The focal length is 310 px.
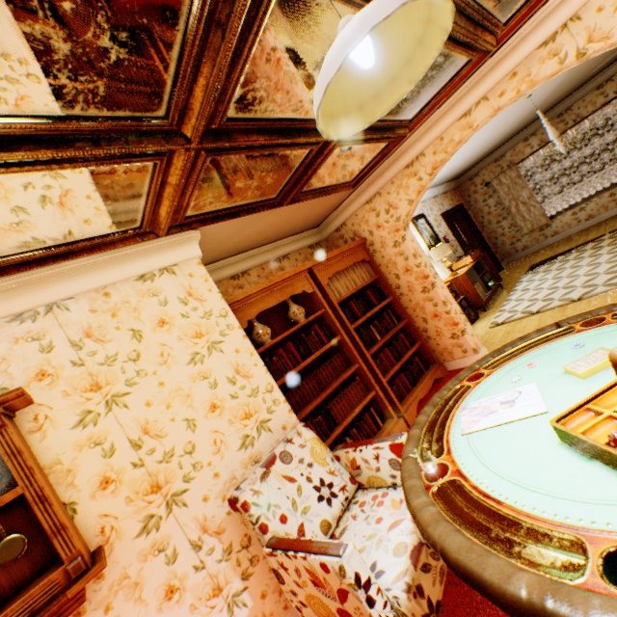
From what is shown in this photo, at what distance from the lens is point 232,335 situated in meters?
2.82

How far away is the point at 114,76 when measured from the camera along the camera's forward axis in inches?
49.3

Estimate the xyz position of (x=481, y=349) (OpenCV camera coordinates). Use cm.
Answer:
(259, 61, 462)

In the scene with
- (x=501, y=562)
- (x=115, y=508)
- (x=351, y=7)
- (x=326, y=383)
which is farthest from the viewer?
(x=326, y=383)

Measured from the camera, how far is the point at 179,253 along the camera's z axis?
278 cm

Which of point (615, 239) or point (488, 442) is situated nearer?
point (488, 442)

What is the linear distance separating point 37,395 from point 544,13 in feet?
16.5

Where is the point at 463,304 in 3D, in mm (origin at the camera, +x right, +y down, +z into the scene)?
(3280, -92, 6539)

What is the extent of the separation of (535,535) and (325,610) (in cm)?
140

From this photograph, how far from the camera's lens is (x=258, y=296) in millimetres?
3475

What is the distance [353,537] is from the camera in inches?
78.3

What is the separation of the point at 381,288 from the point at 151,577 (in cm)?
424

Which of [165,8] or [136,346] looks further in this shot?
[136,346]

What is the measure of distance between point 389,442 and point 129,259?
244 centimetres

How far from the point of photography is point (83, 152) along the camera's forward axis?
1.43 m

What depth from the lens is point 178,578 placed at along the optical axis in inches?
79.1

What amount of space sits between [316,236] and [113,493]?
444 centimetres

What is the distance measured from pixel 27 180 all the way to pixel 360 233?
13.9ft

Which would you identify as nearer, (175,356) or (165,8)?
(165,8)

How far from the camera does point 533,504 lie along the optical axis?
879mm

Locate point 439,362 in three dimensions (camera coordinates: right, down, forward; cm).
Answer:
(212, 87, 501)

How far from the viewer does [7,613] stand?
1390 millimetres

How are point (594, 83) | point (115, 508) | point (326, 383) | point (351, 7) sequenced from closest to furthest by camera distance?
point (351, 7), point (115, 508), point (326, 383), point (594, 83)
